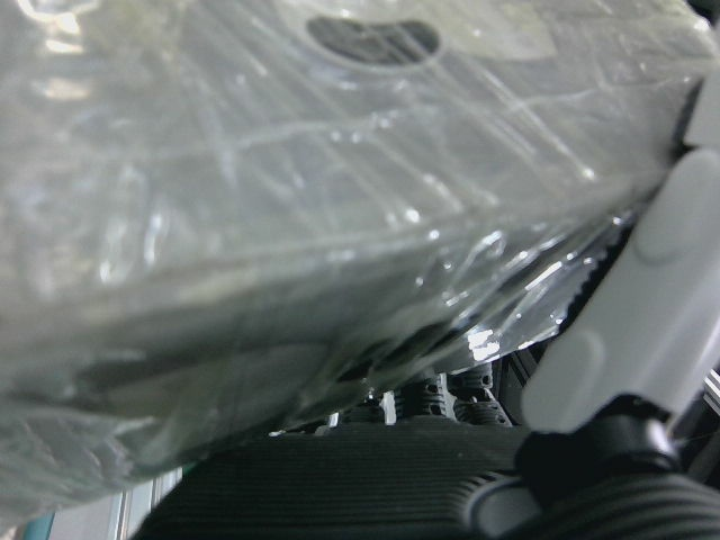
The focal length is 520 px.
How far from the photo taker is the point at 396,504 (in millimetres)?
104

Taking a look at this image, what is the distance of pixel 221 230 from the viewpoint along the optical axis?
99 mm

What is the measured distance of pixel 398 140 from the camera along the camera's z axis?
123mm

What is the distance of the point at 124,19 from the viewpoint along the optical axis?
123 millimetres

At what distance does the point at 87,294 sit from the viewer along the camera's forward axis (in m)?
0.088

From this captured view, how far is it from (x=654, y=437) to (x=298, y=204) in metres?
0.081

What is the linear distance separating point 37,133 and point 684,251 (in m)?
0.132

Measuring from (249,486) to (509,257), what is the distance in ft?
0.253

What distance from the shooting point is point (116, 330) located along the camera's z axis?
0.294 feet

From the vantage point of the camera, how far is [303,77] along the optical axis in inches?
5.03

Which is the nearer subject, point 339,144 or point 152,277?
point 152,277

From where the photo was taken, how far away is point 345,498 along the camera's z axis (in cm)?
10.6

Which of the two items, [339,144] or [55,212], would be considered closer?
[55,212]

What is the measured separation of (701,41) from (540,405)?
14.4 centimetres

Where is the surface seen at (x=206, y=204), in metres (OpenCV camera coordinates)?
(-0.030, -0.014, 0.101)

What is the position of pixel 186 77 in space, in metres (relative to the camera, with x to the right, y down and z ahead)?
(-0.041, -0.046, 0.121)

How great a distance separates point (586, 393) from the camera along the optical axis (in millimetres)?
105

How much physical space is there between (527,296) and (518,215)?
3.5cm

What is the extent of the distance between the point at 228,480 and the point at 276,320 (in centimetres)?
3.7

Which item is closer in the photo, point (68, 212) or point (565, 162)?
point (68, 212)

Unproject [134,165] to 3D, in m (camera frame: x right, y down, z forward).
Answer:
(-0.045, -0.022, 0.104)
